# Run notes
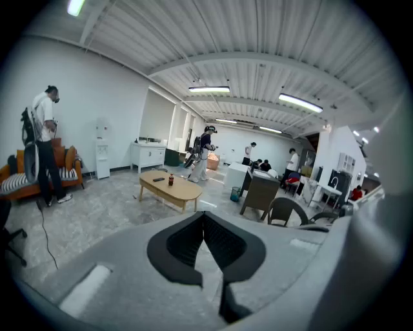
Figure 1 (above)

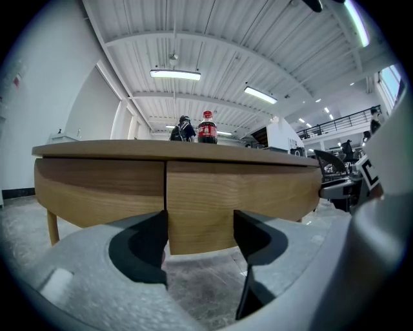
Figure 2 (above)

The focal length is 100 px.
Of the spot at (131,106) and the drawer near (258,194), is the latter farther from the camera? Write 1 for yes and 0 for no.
0
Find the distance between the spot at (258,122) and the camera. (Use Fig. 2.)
4.31 metres
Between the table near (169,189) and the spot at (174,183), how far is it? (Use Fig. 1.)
0.20 metres
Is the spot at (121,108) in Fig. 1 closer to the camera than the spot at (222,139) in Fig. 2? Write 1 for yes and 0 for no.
1
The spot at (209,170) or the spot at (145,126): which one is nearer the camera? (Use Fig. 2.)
The spot at (209,170)
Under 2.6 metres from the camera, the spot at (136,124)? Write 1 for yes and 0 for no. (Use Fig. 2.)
0
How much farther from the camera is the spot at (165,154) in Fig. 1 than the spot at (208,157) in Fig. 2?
3.41 metres
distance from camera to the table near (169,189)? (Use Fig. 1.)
1.17 metres
